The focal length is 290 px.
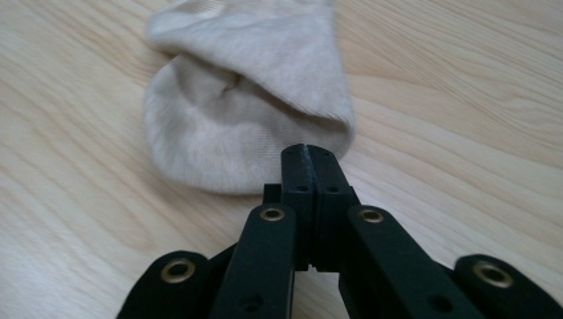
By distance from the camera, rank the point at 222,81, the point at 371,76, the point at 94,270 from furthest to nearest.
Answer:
the point at 371,76 > the point at 222,81 > the point at 94,270

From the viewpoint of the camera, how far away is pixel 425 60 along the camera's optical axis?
153 mm

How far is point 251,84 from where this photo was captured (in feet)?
0.375

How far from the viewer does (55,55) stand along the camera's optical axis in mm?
122

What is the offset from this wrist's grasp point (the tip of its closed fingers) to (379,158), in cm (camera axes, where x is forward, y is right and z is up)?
(1.1, 3.3, 0.7)

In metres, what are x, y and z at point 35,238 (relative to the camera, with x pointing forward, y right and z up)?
(0.093, -0.079, -0.026)

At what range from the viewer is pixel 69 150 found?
10.6cm

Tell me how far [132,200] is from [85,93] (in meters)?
0.051

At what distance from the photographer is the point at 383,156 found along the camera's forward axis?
0.124m

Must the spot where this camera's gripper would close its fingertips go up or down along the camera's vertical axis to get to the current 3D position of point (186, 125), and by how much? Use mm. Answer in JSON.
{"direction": "up", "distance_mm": 18}

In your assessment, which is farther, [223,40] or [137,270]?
[223,40]

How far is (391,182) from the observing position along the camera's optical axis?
0.120m

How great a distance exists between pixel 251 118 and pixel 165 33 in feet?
0.172

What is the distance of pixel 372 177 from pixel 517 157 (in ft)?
0.248

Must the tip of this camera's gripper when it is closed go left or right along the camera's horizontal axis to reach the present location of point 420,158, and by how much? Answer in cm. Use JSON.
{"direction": "right", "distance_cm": 5.3}

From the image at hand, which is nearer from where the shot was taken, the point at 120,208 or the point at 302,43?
the point at 120,208

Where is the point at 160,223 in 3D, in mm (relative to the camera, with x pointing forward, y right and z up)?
(100, -42, -22)

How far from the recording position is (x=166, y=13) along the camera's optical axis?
0.417 ft

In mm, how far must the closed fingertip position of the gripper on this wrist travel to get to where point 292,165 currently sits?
25

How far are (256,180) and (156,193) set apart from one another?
0.126 ft

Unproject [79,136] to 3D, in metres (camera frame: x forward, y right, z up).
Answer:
(0.109, -0.077, 0.009)

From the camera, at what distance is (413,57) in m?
0.153

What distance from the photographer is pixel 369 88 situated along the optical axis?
13.9 cm

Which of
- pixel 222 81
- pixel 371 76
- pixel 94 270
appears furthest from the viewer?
pixel 371 76

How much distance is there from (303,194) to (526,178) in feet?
0.390

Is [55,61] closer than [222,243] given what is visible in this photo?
No

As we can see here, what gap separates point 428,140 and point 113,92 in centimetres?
13.9
